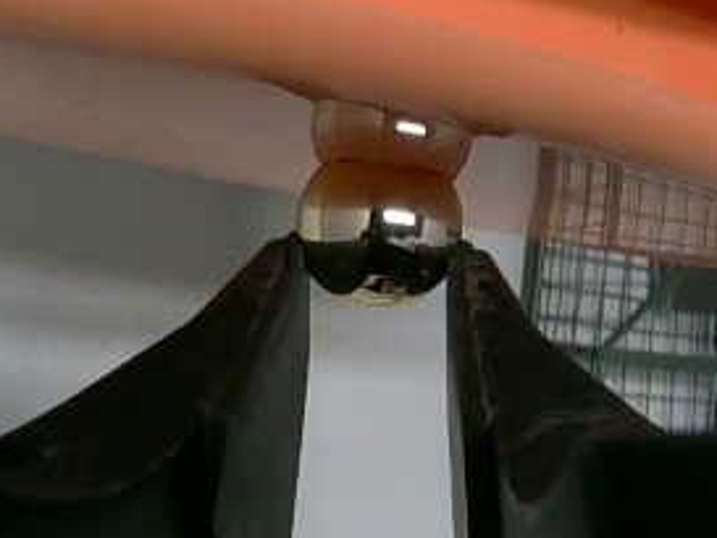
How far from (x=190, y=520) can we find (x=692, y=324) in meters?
0.378

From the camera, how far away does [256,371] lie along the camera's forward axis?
10.3 centimetres

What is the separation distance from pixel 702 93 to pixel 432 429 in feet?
0.671

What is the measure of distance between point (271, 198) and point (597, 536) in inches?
12.41

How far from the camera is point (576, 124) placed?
4.27 inches

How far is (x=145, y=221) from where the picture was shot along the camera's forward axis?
34.0 centimetres

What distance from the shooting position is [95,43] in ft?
0.323

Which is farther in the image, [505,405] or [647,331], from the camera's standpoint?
[647,331]

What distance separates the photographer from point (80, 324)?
13.07 inches

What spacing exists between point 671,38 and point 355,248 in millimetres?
108

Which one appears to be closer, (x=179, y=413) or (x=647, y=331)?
(x=179, y=413)

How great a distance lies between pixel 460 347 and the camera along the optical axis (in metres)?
0.110

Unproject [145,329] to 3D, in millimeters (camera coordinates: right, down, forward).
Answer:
(-68, 19, 340)

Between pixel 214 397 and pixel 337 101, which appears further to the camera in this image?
pixel 337 101

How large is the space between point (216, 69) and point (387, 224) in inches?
1.24

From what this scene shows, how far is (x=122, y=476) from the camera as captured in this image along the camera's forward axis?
71 mm

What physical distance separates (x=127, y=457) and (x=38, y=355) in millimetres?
263

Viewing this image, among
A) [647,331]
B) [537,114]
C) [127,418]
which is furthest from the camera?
[647,331]

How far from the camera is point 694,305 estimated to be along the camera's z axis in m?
0.403

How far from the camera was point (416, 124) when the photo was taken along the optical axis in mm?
118

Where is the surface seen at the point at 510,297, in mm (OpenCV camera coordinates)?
(18, 3, 121)

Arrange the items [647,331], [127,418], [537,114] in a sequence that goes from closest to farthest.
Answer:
[127,418]
[537,114]
[647,331]

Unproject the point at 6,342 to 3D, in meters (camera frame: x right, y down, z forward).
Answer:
(-0.107, 0.022, 0.324)
